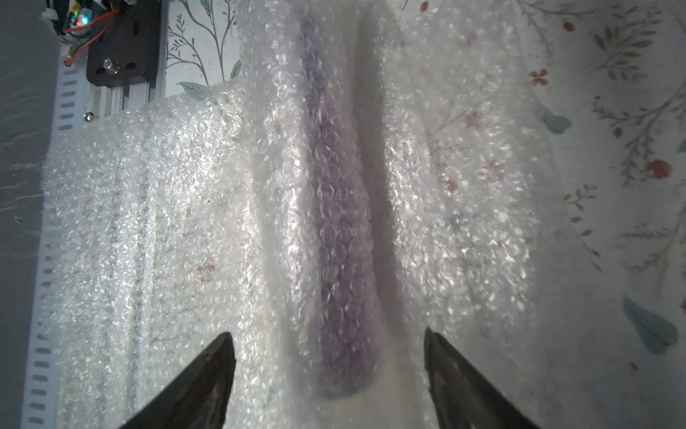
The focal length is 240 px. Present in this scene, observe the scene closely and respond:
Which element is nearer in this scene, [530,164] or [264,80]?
[264,80]

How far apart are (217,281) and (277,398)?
95 mm

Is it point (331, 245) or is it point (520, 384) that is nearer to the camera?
point (331, 245)

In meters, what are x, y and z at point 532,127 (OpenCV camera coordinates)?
(0.138, -0.053, 0.166)

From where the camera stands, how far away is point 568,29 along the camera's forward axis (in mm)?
168

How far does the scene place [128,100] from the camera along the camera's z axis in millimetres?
230

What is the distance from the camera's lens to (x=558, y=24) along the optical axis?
0.169 meters

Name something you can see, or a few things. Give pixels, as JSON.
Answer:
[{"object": "purple wine bottle", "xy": [337, 241]}]

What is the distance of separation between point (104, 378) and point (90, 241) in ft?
0.371

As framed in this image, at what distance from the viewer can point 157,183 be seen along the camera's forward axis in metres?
0.216

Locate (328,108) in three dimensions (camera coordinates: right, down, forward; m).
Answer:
(-0.002, -0.054, 0.138)

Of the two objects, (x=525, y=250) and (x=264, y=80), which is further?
(x=525, y=250)

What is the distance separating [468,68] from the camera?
17.7 centimetres

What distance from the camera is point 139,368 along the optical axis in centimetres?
20.3

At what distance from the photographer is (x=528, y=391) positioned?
0.500 feet

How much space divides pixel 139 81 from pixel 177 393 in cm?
26.2

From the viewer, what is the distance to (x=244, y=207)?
19.9 cm

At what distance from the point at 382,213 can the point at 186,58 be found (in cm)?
22.2
